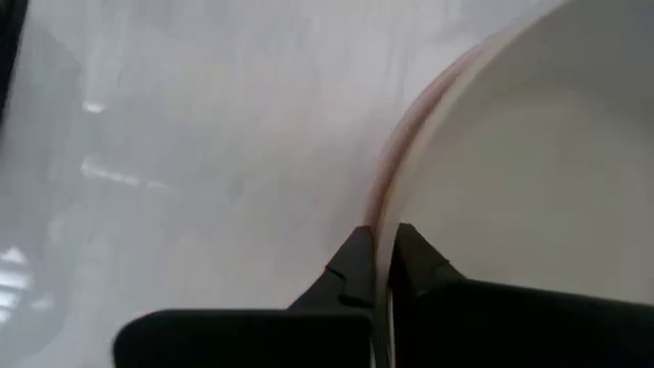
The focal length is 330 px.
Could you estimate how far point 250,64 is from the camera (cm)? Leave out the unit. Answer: 22.3
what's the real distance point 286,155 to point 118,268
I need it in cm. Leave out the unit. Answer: 13.6
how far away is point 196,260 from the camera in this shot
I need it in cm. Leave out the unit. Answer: 21.8
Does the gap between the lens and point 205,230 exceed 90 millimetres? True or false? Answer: true
